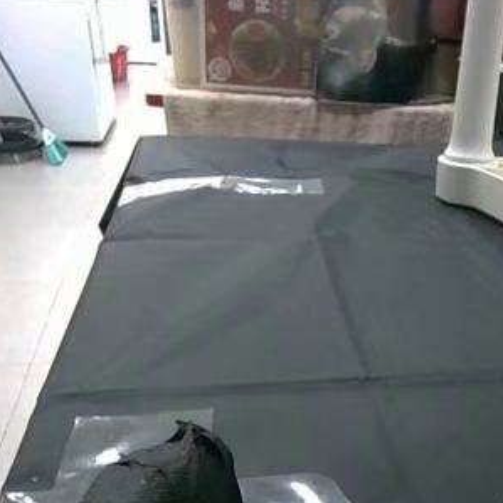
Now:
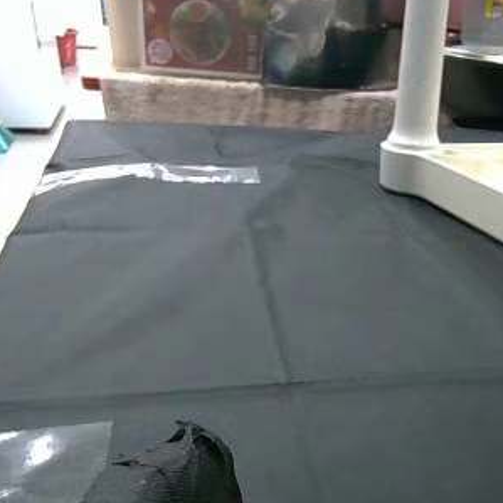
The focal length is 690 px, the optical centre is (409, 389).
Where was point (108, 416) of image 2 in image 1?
[208, 404]
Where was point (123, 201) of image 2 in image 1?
[201, 211]
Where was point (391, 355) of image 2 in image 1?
[458, 355]
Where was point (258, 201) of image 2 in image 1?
[324, 211]
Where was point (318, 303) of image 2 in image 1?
[388, 306]
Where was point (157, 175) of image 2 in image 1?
[230, 187]
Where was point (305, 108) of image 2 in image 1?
[355, 122]
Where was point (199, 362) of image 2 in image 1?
[284, 358]
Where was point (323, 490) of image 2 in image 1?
[406, 472]
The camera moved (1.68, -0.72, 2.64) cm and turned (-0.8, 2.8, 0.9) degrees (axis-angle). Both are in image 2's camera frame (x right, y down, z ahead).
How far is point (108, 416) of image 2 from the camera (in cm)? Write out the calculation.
Same point in image 1: (208, 404)
Lens distortion: small
Without the rotation = (208, 404) rotated by (0.8, -2.8, -0.9) degrees = (171, 398)
Parallax in x = 171 - 108 = 63 px
Pixels from centre = 171 - 409 = -238 px
Depth = (focal length × move right - pixels from centre × move ahead) / parallax = (690 × 1.68 - (-238) × 2.64) / 63 = (1159.2 - (-628.32)) / 63 = 1787.52 / 63 = 28.4 cm
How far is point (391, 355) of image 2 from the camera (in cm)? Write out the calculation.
Same point in image 1: (458, 355)
Lens distortion: small
Without the rotation = (458, 355) rotated by (0.8, -2.8, -0.9) degrees = (424, 345)
Parallax in x = 424 - 391 = 33 px
Pixels from centre = 424 - 409 = 15 px
Depth = (focal length × move right - pixels from centre × move ahead) / parallax = (690 × 1.68 - 15 × 2.64) / 33 = (1159.2 - 39.6) / 33 = 1119.6 / 33 = 33.9 cm
